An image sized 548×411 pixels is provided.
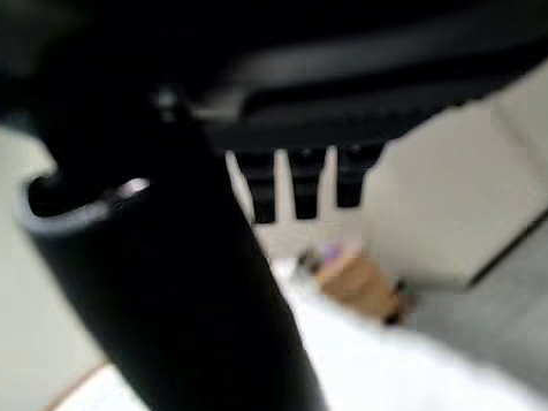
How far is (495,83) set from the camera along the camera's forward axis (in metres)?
0.066

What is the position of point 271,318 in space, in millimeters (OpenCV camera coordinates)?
(-1, 28, 86)

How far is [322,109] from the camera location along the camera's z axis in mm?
69

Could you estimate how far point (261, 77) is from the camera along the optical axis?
0.203ft

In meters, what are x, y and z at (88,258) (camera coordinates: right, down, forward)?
(-0.032, 0.009, 0.063)

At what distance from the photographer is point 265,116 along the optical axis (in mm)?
71

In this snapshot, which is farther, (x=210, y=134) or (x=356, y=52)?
(x=210, y=134)

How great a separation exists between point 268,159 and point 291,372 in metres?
0.075

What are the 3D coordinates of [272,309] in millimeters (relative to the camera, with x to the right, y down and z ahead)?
(0, 26, 86)

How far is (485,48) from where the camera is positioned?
0.058m

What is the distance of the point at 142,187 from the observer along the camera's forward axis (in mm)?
63

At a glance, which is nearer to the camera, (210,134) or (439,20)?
(439,20)

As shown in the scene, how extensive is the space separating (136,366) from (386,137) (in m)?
0.088

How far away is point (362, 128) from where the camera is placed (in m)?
0.091

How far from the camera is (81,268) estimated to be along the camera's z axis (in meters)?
0.064

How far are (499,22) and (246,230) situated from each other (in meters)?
0.062

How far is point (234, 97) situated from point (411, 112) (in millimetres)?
40

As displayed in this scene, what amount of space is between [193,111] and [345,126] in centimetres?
3.9

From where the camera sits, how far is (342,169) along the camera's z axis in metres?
0.139

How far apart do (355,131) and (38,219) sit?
0.072 meters
